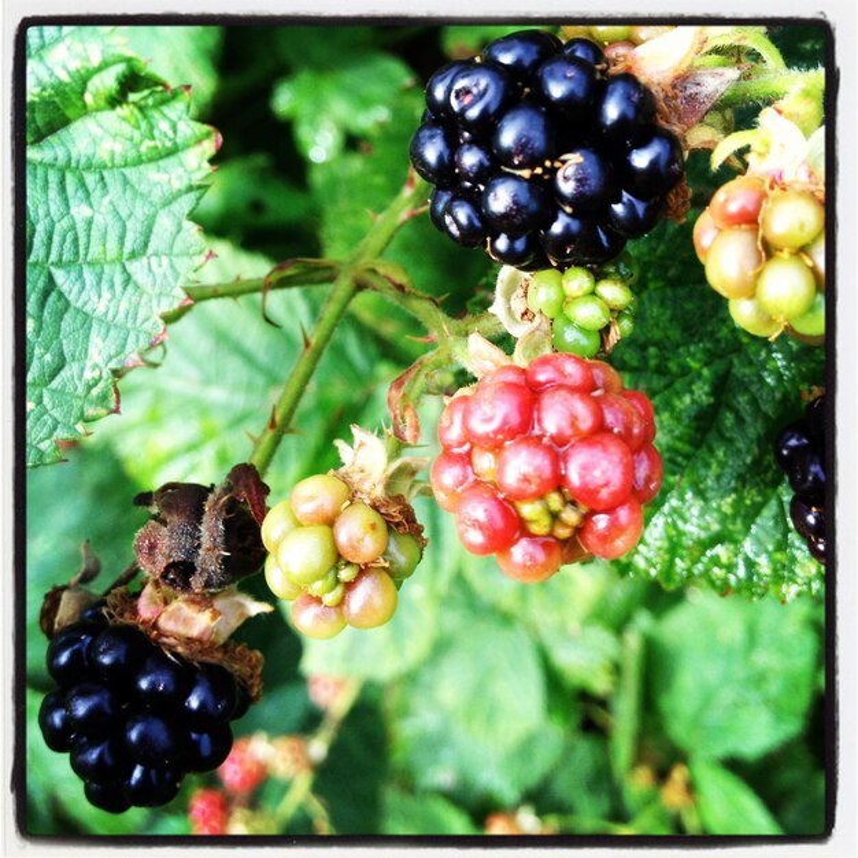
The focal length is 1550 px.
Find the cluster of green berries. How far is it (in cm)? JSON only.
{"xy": [335, 558], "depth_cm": 12.5}
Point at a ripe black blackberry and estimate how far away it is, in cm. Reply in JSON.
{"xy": [544, 154], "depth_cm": 11.8}
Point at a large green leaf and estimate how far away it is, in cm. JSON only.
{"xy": [100, 221], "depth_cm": 15.1}
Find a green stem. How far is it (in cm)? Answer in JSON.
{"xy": [332, 320], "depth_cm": 15.0}
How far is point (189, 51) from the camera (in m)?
0.182
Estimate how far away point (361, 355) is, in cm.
19.9
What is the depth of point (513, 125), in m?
0.118
